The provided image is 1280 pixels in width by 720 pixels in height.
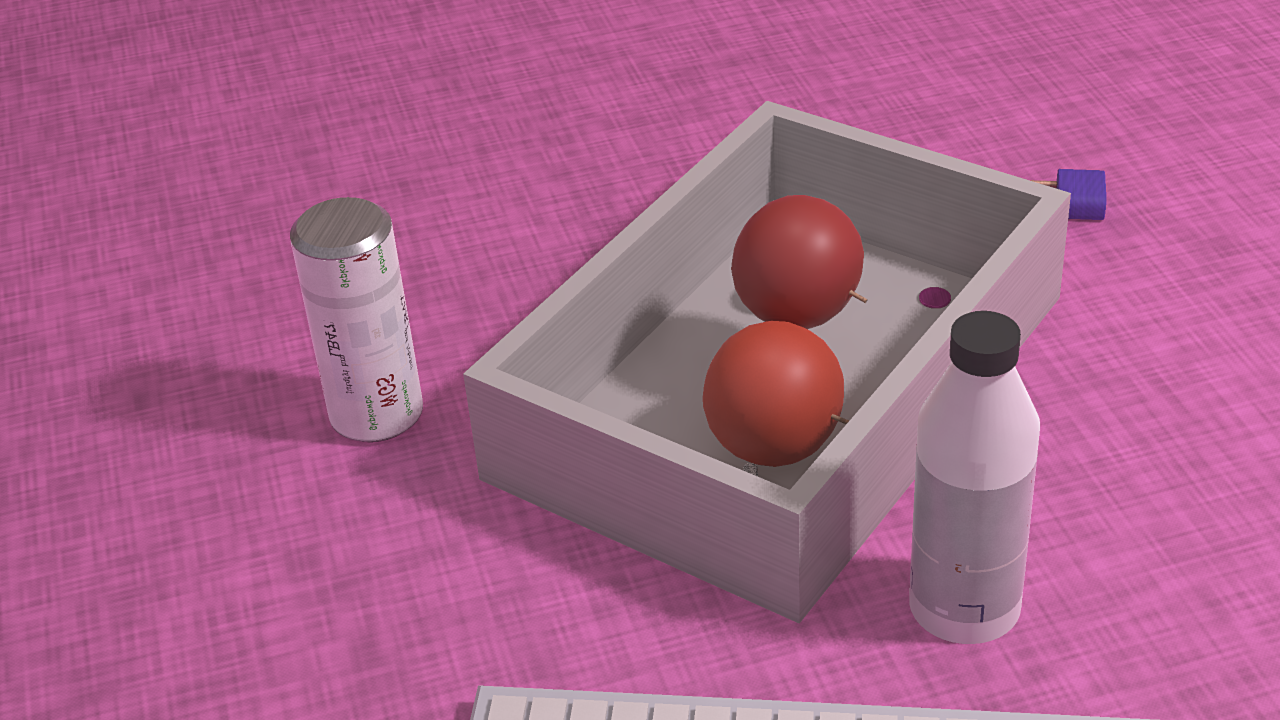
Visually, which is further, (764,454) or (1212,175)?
(1212,175)

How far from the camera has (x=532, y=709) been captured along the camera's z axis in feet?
2.867

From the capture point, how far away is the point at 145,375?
3.627 feet

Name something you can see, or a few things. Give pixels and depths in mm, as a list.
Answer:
- plug [1082, 192]: 1163 mm
- bottle [974, 486]: 845 mm

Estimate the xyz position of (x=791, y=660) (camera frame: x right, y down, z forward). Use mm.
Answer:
(73, 145, 910)

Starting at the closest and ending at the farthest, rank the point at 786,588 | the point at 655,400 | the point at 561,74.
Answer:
the point at 786,588 < the point at 655,400 < the point at 561,74

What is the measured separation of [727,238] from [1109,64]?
34.2 cm

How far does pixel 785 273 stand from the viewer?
0.985 m

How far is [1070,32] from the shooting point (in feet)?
4.406

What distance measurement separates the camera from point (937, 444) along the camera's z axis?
0.843 m

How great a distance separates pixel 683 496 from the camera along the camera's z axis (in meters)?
0.923

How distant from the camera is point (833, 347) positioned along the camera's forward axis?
1.084 meters

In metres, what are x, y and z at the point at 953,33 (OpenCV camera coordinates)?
(0.224, -0.233, 1.351)

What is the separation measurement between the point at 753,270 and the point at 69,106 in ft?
1.958

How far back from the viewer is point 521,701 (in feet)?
2.880

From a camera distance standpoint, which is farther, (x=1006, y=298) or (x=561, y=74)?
(x=561, y=74)

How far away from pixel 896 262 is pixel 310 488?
0.377 metres

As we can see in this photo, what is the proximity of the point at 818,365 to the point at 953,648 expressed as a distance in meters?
0.160
